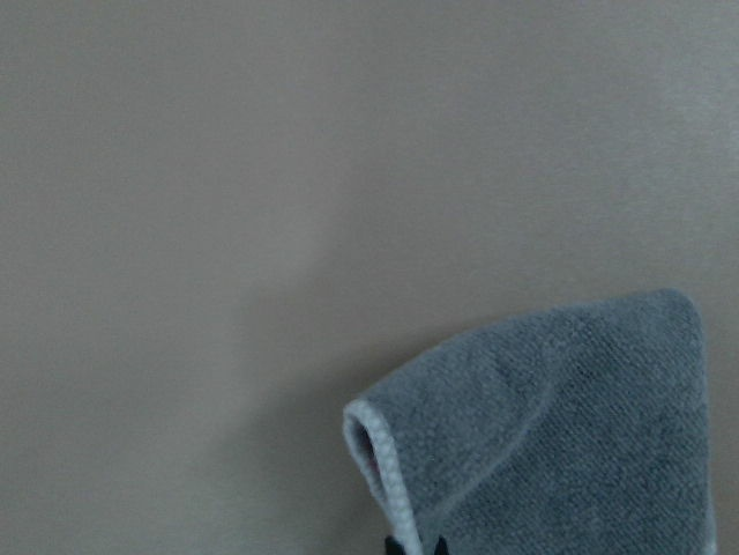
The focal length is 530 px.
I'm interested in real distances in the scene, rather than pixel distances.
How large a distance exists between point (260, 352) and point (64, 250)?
8.1 cm

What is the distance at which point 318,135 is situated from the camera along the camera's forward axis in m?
0.19

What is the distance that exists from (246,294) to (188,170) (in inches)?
1.96

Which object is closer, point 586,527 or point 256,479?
point 586,527

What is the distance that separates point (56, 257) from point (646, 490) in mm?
222

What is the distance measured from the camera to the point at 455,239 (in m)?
0.19

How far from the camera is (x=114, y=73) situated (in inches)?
7.68

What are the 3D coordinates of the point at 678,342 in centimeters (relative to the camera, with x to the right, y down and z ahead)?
(10.4, 2.3, 18.0)

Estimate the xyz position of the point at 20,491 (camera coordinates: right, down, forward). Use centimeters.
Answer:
(-13.0, 8.0, 19.7)

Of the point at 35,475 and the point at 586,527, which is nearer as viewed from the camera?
the point at 586,527

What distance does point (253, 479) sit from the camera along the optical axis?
0.643 feet

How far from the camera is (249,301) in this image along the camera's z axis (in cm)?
19.5

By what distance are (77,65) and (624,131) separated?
0.20 m

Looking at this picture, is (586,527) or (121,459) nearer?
(586,527)

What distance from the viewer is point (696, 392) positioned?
0.18m

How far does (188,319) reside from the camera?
0.642 feet

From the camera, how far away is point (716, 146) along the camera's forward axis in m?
0.19

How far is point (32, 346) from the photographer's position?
19.6 cm

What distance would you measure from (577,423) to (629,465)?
0.075ft

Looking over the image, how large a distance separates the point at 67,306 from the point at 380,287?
0.378 ft

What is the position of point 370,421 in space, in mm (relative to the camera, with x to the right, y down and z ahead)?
(0, 40, 145)
